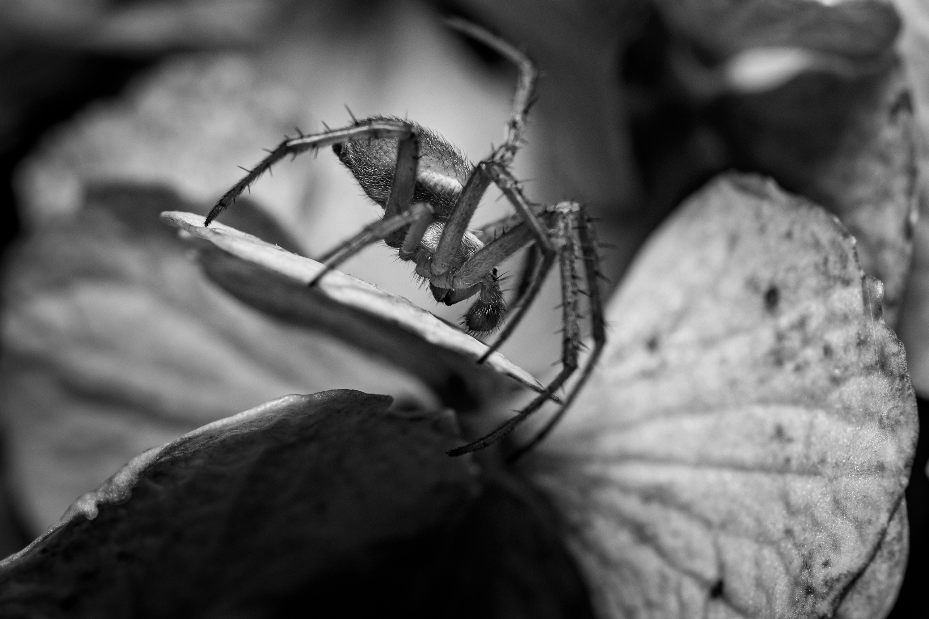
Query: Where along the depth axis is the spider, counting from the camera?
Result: 7.1 centimeters
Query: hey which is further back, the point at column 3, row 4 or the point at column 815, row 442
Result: The point at column 3, row 4
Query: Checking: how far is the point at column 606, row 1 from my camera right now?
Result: 7.8 centimeters
